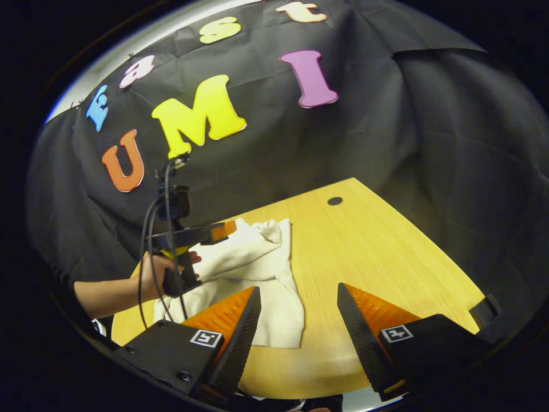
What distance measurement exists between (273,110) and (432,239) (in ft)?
3.09

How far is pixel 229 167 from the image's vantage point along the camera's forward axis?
69.8 cm

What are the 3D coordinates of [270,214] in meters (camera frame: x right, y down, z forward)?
(-0.014, 0.038, 0.687)

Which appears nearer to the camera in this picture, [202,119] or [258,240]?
[258,240]

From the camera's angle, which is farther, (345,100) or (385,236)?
(345,100)

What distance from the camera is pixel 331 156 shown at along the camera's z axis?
0.69 meters

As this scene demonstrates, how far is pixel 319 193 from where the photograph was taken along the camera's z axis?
0.71 metres

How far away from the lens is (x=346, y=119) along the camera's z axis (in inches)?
23.87

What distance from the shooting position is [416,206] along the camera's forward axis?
69.9cm

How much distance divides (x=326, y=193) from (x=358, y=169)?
20.3 centimetres

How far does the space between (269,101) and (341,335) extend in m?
0.77

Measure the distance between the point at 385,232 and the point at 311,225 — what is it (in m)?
0.22

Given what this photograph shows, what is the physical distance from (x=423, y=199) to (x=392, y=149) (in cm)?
30.1

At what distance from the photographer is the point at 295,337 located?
22.9cm

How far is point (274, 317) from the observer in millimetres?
282

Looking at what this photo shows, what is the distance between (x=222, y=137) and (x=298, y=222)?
17.91 inches

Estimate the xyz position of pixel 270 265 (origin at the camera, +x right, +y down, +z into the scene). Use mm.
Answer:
(-11, 158, 411)

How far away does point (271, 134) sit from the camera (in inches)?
25.12

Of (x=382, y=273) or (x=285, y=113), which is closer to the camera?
(x=382, y=273)

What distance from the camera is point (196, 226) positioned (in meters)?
0.84

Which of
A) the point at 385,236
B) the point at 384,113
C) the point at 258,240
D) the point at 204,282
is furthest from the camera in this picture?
the point at 384,113

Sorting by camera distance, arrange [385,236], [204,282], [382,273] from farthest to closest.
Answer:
[204,282] > [385,236] > [382,273]

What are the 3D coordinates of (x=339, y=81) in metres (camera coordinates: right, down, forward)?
(0.230, -0.555, 0.522)
